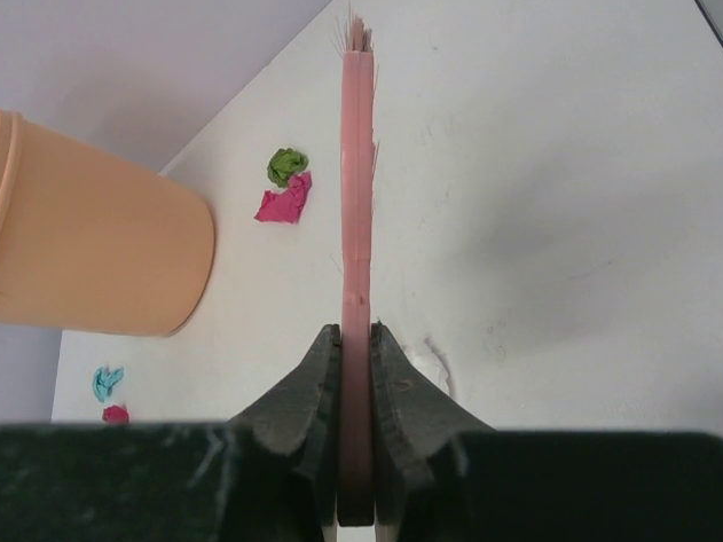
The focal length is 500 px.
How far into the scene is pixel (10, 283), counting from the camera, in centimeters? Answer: 47.8 centimeters.
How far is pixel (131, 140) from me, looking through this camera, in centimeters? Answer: 74.9 centimeters.
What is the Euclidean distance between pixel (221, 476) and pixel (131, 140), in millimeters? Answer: 822 millimeters.
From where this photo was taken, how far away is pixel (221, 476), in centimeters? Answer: 3.1 centimeters.
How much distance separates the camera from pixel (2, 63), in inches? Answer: 24.1 inches.
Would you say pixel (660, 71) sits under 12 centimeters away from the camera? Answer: No.
